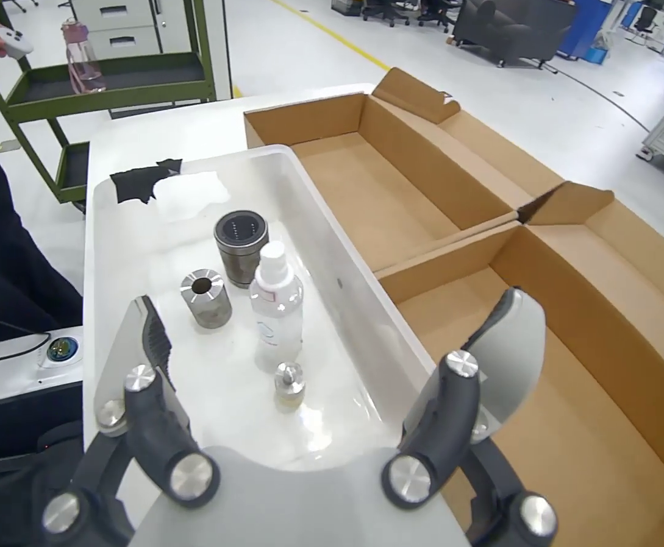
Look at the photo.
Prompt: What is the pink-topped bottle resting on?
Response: A shelf of the green rack

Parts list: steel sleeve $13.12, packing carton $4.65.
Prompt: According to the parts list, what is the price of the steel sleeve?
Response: $13.12

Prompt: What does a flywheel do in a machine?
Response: It stores rotational energy and helps keep the machine's speed steady.

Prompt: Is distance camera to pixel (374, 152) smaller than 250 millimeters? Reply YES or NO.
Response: NO

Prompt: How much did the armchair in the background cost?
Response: The photo can't show what the armchair cost, so I can't tell.

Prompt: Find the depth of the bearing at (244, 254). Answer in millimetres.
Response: 267 millimeters

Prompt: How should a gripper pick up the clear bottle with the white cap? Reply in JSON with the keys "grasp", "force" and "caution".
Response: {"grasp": "around the sides of the body", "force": "gentle", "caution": "keep it upright and avoid squeezing it hard"}

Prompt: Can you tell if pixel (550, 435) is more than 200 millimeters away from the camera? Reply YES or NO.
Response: YES

